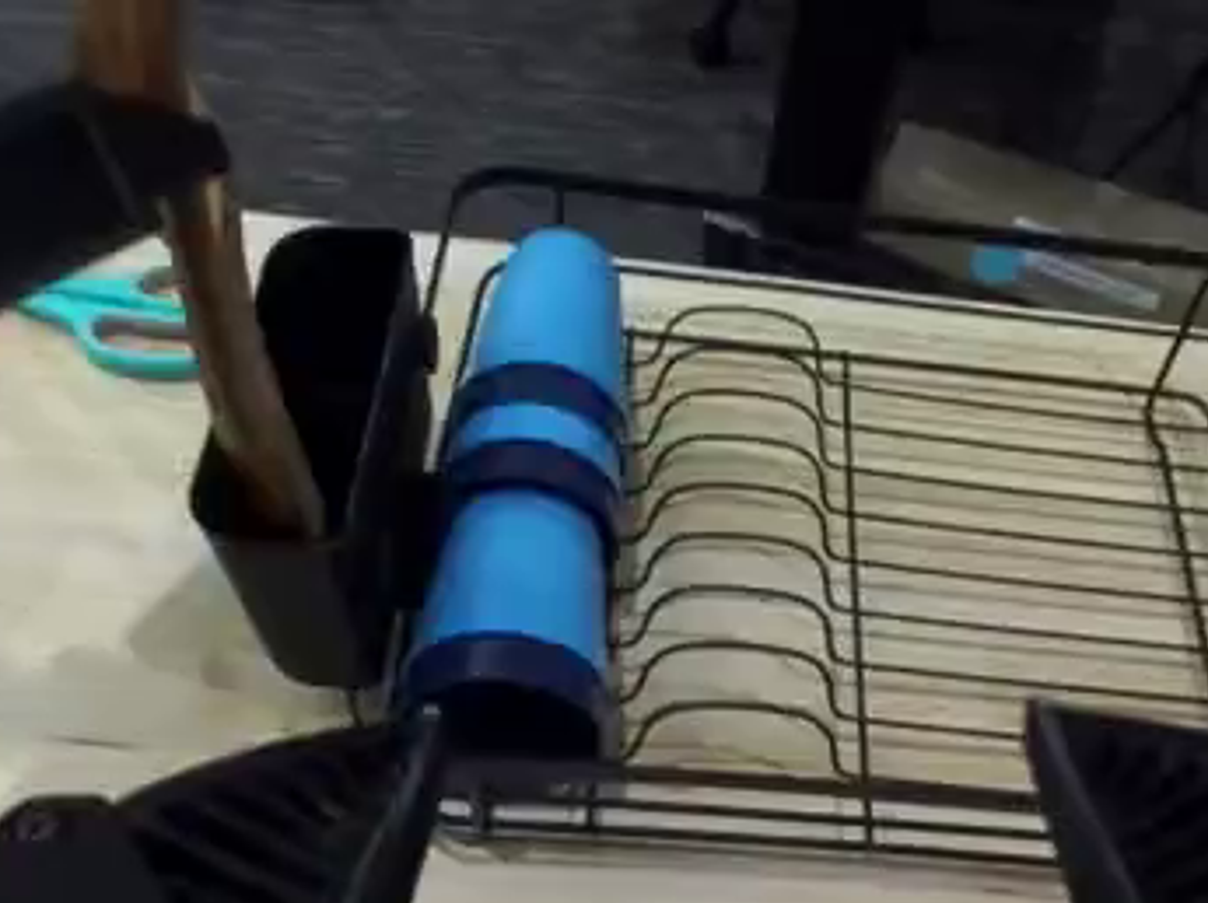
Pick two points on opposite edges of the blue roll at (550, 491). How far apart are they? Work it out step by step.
Actual span ≈ 6.8 cm
Endpoints: (448, 486), (623, 495)
Span in the image = √((623 - 448)² + (495 - 486)²) = 175 px
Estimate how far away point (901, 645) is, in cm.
57.7
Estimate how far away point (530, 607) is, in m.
0.452
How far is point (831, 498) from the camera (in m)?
0.619
